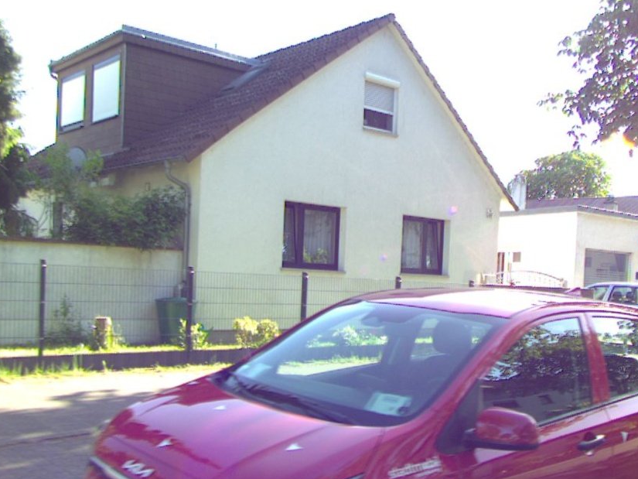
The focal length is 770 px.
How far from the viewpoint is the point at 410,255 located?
57.9 ft

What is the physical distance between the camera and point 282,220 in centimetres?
1442

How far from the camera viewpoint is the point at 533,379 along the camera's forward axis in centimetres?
403

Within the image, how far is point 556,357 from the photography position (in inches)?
152

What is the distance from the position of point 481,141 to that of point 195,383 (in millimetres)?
15459

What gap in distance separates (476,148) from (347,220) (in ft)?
14.3

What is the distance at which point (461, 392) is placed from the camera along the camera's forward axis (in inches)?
170

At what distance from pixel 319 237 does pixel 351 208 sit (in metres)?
0.89

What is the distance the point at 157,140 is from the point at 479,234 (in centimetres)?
806

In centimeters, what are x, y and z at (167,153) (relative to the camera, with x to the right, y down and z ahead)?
(-258, -139, 1315)

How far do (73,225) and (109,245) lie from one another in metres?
0.75

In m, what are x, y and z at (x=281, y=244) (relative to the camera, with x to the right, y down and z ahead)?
(-0.70, 0.10, 14.44)

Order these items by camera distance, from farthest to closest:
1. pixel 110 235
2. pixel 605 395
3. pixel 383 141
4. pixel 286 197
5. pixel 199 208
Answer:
pixel 383 141 > pixel 286 197 > pixel 199 208 > pixel 110 235 > pixel 605 395

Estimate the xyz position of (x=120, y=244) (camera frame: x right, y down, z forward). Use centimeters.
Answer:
(-331, 8, 1270)

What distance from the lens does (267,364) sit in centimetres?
380

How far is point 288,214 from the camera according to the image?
15.2 metres

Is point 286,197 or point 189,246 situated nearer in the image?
point 189,246

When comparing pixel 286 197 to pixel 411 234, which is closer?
pixel 286 197

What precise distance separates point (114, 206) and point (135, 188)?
235 cm

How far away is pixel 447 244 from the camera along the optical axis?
17822 mm

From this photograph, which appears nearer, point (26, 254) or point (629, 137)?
point (26, 254)

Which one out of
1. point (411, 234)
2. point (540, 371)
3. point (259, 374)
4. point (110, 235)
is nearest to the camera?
point (259, 374)

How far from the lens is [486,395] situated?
4.99 meters
